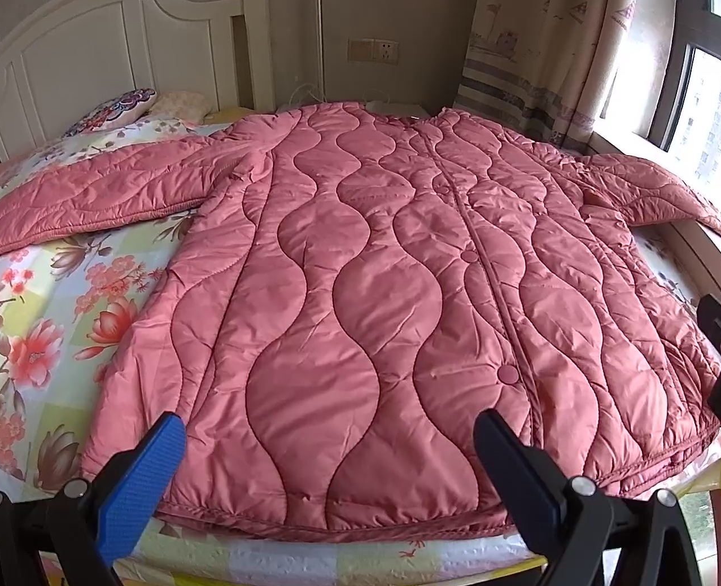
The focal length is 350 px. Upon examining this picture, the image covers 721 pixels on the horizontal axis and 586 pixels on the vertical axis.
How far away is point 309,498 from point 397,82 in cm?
132.7

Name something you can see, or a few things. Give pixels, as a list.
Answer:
- white headboard (117, 36)
- bed (10, 341)

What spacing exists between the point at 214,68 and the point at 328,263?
116.8 cm

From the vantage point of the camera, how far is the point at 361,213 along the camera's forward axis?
324 mm

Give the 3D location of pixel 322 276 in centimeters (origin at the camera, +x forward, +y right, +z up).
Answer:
(26.2, -2.8, 1.2)

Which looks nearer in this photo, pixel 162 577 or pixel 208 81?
pixel 162 577

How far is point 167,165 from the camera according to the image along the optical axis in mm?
371

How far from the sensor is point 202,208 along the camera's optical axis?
0.308m

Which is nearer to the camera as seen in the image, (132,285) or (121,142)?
(132,285)

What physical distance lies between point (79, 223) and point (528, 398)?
1.488 feet

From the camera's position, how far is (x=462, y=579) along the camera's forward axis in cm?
15.8

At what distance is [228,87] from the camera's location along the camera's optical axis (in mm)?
1048

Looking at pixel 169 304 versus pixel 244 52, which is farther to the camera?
pixel 244 52

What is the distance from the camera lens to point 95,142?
428 millimetres

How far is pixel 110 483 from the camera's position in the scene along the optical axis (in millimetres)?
58

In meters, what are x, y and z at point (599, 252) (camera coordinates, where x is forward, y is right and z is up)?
(0.317, 0.265, 0.049)

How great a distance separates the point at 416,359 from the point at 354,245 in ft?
0.383

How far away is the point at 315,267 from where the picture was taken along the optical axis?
26.7 centimetres
